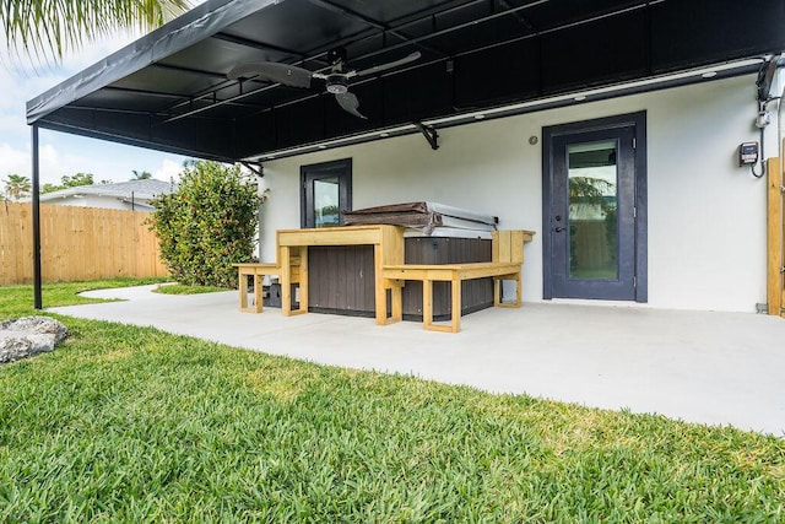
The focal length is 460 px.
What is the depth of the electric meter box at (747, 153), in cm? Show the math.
Edges: (749, 141), (748, 165)
Real size ≈ 23.4 cm
Size in pixels = √((749 − 748)² + (165 − 141)²) = 24 px
Distance = focal length × real size / size in pixels = 460 × 23.4 / 24 = 448.5 cm
